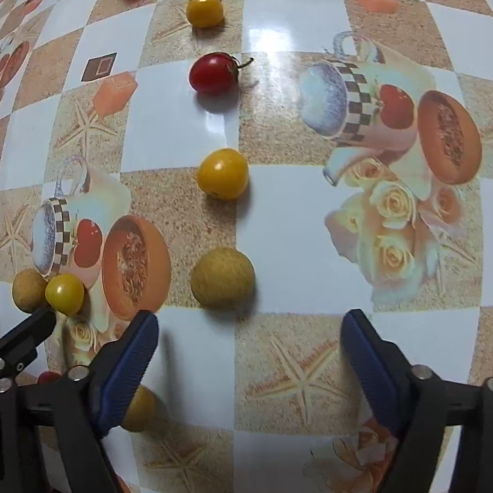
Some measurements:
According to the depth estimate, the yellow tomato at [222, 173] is 11.0 cm from the camera.
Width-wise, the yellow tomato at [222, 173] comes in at 2.1 cm.
